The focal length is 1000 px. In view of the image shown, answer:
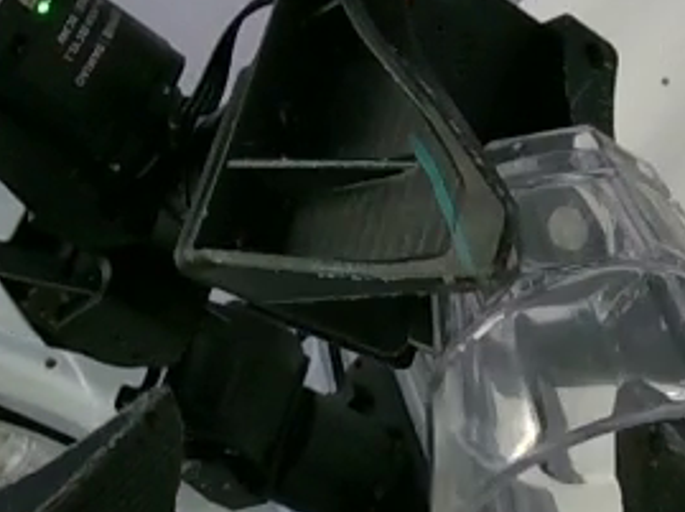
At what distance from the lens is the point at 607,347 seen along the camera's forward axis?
0.136m

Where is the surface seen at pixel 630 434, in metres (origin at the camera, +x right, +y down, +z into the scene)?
(0.039, 0.024, 0.133)

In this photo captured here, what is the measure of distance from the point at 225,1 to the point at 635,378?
25.38 inches

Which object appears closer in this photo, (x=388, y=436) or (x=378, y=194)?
(x=378, y=194)

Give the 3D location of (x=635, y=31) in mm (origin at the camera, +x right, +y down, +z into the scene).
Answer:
(168, -128, 562)

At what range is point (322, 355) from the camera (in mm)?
635

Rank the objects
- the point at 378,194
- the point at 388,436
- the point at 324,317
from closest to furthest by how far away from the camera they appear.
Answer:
1. the point at 378,194
2. the point at 324,317
3. the point at 388,436

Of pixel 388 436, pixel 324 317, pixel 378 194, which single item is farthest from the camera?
pixel 388 436

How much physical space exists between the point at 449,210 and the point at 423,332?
8.4 centimetres

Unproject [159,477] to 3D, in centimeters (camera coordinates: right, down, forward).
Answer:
(-2.4, 2.9, 13.1)

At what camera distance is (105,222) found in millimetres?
309

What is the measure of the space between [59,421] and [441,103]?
13.94 inches

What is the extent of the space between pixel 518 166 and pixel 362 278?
3.5 centimetres

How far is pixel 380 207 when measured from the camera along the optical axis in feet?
0.587

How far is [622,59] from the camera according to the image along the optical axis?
56.1cm

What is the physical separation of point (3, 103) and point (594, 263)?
0.602 ft

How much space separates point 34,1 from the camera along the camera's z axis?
0.888 feet

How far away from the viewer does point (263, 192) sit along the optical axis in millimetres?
207

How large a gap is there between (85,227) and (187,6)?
0.453 m

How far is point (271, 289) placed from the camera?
196mm

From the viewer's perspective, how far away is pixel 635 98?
1.745ft

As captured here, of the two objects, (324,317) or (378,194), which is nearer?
(378,194)
